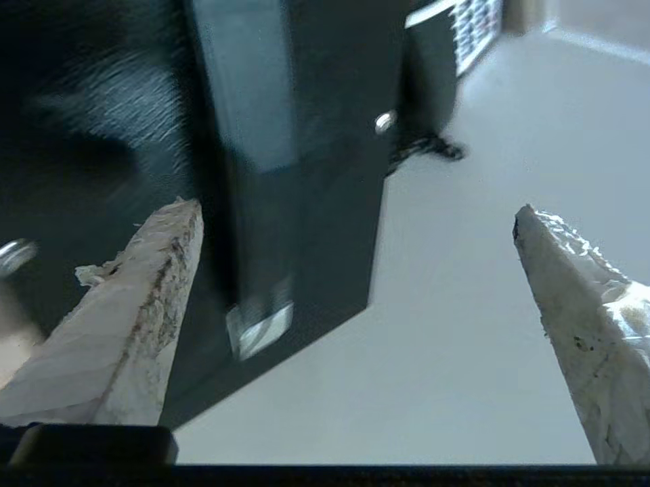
Input: closer one? the spot at pixel (82,81) / the spot at pixel (450,143)
Output: the spot at pixel (82,81)
Input: closer one? the spot at pixel (441,151) / the spot at pixel (244,282)
Output: the spot at pixel (244,282)
Input: closer one? the spot at pixel (99,190) / the spot at pixel (20,41)
Output: the spot at pixel (20,41)
Input: What's the distance from my viewpoint to the spot at pixel (32,279)?
Output: ~0.130 m
Input: Kindly provide the distance between the spot at pixel (450,143) and the spot at pixel (244,282).
Output: ~0.288 m
Input: Using depth, how far is the spot at pixel (20,41) from the spot at pixel (32,279)?
Output: ~0.068 m
Input: Please estimate how far the spot at pixel (82,81) lies from the spot at pixel (99,190).
Output: ~0.031 m
